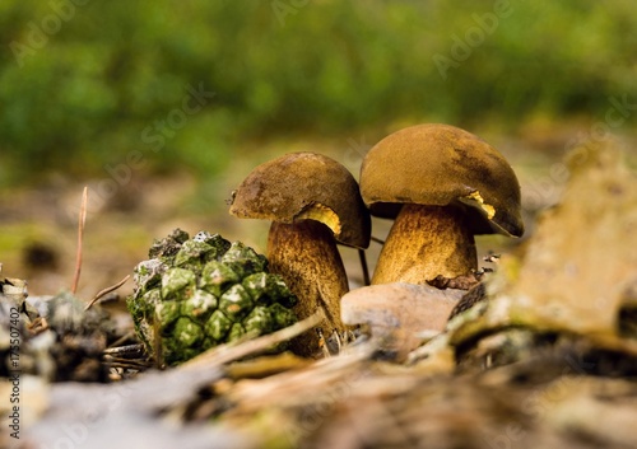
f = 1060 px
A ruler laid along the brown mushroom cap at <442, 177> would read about 50 mm.
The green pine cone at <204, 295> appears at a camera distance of 302 mm.
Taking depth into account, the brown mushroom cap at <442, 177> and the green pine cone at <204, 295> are 83 mm apart.
